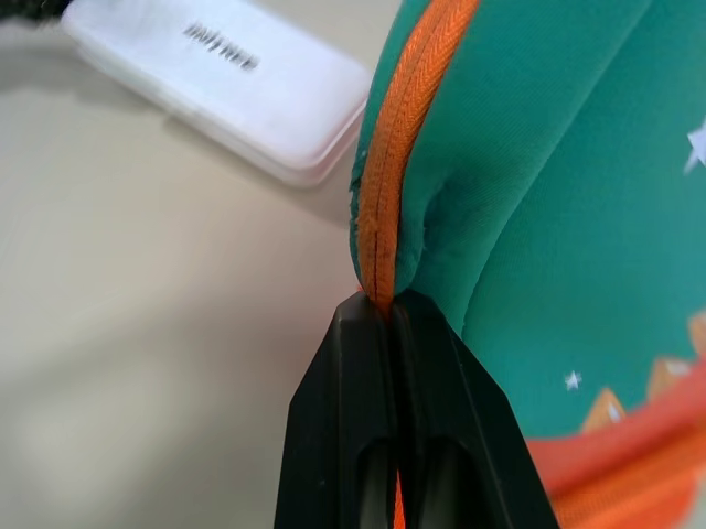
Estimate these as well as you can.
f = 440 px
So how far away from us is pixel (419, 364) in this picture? about 68 mm
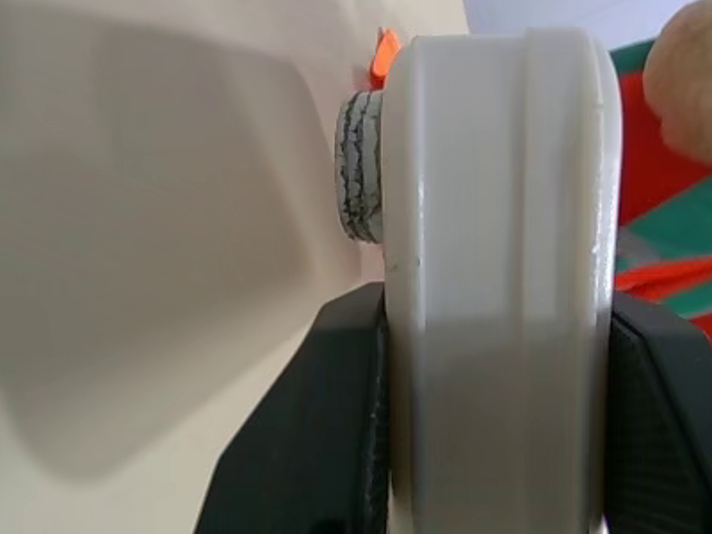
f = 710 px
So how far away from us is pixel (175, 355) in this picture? about 143 mm
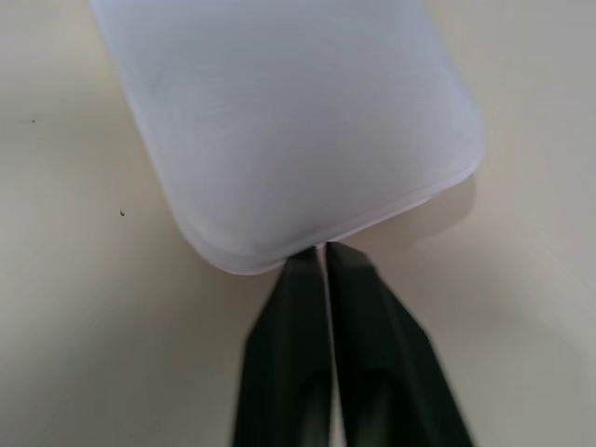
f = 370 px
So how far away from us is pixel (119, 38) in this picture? about 95 mm
